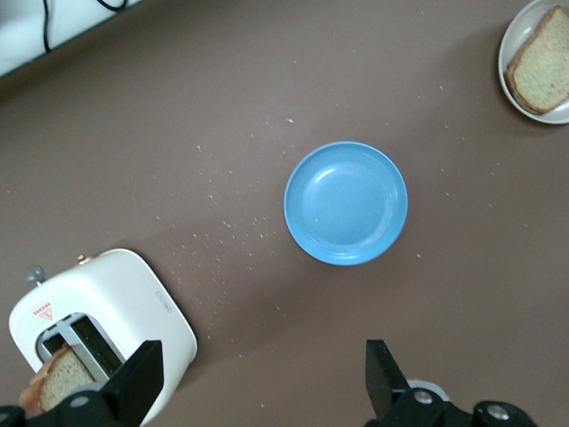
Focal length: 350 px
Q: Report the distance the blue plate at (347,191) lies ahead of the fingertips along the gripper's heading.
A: The blue plate at (347,191) is 0.408 m ahead.
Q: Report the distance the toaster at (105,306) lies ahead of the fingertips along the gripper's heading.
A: The toaster at (105,306) is 0.253 m ahead.
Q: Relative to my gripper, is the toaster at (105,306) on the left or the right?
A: left
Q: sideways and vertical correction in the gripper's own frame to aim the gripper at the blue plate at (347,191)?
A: You'd move 0.107 m to the right and 0.069 m up.
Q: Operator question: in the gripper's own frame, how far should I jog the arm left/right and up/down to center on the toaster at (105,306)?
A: The sideways and vertical offset from the gripper's axis to the toaster at (105,306) is 0.215 m to the left and 0.070 m down.
